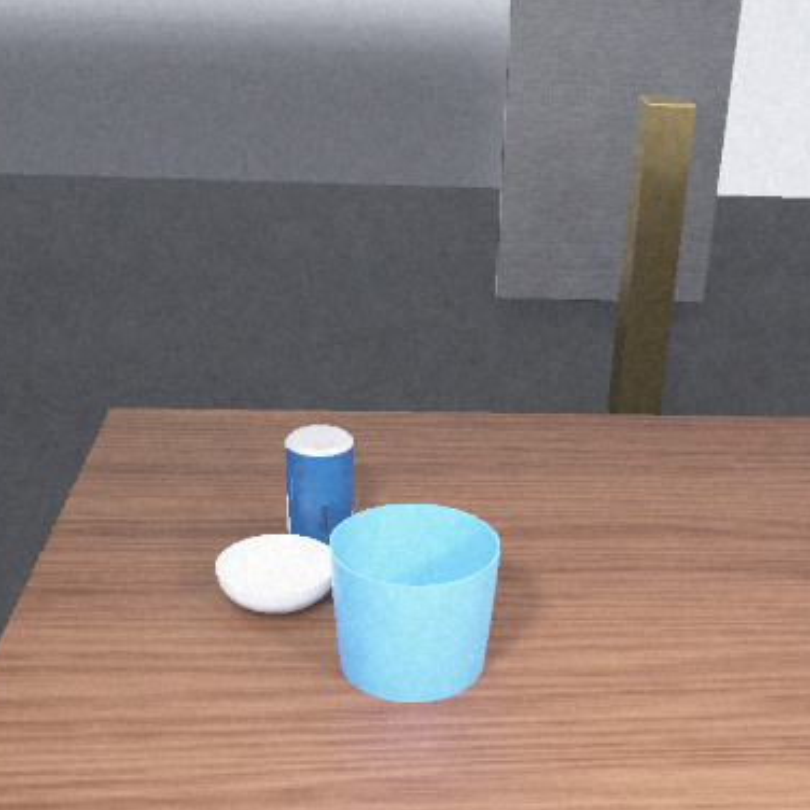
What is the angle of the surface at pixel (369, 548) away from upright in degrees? 4
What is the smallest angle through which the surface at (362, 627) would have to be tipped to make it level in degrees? 85
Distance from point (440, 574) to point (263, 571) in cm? 18.9
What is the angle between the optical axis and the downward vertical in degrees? 67
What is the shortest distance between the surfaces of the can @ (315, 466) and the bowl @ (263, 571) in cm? 1.8
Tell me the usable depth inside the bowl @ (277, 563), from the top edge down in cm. 3.5
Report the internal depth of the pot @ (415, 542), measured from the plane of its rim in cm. 11.6
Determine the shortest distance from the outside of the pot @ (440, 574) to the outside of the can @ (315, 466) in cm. 11.7
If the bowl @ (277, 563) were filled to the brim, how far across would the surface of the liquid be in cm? 11.0
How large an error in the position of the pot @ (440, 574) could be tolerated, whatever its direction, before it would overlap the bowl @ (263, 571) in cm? 3.9
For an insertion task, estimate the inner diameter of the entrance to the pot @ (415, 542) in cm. 13.9
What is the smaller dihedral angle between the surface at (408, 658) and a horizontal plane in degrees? 85
